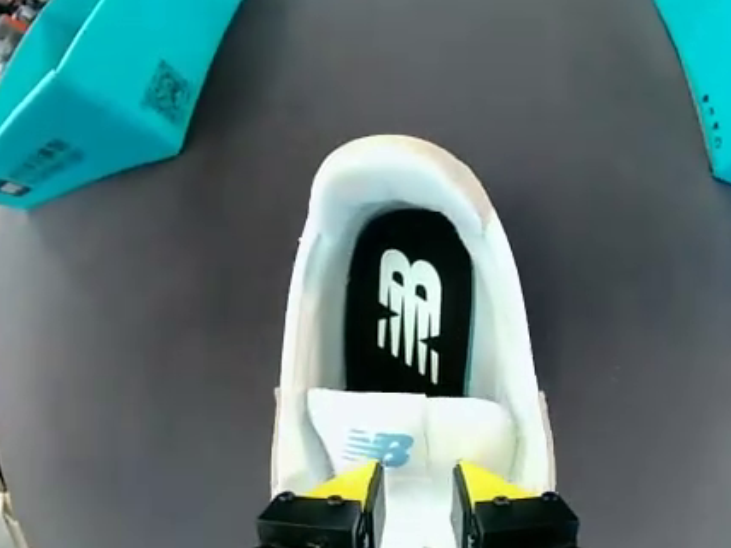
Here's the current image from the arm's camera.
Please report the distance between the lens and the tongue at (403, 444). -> 9.6 cm
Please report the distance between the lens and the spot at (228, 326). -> 22.8 cm
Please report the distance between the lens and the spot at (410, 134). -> 21.7 cm
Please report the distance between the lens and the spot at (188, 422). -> 22.8 cm
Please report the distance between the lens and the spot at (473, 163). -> 20.5 cm
